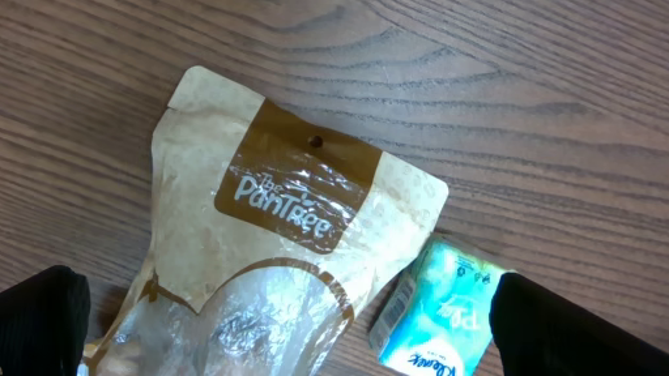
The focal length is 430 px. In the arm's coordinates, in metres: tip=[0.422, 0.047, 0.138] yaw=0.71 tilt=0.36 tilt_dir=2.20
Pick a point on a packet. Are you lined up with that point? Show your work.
Packet: at (294, 213)
Where the gripper would land: (277, 185)
Gap right in the image ~ 0.008 m
Gap up in the image ~ -0.015 m
Image right, in the arm's axes = (cos(yaw), sin(yaw)) = (cos(0.71), sin(0.71)) = (0.758, 0.652)
Image up, in the arm's axes = (-sin(yaw), cos(yaw)) = (-0.652, 0.758)
Move = gap right * image right + gap up * image up = 0.008 * (0.758, 0.652) + (-0.015) * (-0.652, 0.758) = (0.016, -0.006) m
Goal = tip + move = (0.422, 0.047) + (0.016, -0.006) = (0.438, 0.041) m
Distance to move = sqrt(0.016**2 + (-0.006)**2) = 0.017 m
Lined up (within 0.02 m)? 0.017 < 0.02, so yes
